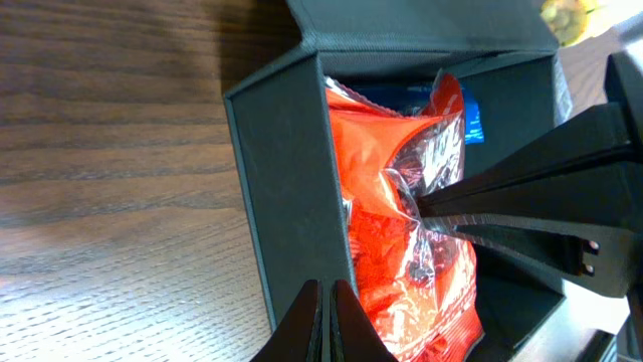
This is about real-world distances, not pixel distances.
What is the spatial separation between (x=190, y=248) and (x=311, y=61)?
109 millimetres

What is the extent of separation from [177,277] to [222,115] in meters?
0.08

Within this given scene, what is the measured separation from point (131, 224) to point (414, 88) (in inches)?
6.91

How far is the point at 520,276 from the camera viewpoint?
0.26 metres

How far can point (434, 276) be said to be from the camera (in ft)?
0.53

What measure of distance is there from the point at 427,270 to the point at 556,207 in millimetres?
68

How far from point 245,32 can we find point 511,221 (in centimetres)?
15.6

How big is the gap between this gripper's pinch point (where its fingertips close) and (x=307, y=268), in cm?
5.3

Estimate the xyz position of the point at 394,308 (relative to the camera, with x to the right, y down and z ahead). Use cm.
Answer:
(3.2, 5.7, 14.7)

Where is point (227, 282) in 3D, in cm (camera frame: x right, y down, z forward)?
(-5.2, 5.4, 17.4)

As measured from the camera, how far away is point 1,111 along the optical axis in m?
0.12

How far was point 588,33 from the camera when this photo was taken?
34.5cm

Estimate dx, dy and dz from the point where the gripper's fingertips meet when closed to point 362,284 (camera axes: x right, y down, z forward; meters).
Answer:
(0.018, 0.012, 0.049)

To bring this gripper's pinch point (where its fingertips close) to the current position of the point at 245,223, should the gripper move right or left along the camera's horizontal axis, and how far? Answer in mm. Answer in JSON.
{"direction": "left", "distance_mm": 42}

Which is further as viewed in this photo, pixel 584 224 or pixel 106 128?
pixel 106 128

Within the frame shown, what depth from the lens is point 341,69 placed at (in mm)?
146

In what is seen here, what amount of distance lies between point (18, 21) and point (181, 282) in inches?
4.92

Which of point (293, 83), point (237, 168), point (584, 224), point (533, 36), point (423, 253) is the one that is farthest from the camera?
point (533, 36)

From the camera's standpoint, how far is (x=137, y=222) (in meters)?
0.15

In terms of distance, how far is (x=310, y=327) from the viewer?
0.07 metres

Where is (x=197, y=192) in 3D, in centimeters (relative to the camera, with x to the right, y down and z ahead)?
(-6.4, 0.6, 16.4)

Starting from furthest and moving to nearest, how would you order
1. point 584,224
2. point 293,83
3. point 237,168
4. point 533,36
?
point 533,36 > point 237,168 > point 293,83 > point 584,224

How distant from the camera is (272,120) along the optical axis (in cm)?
14.2

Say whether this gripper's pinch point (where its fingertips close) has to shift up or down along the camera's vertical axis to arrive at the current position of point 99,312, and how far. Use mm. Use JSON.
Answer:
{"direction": "down", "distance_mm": 24}

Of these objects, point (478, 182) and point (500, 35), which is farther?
point (500, 35)

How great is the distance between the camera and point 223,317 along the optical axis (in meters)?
0.17
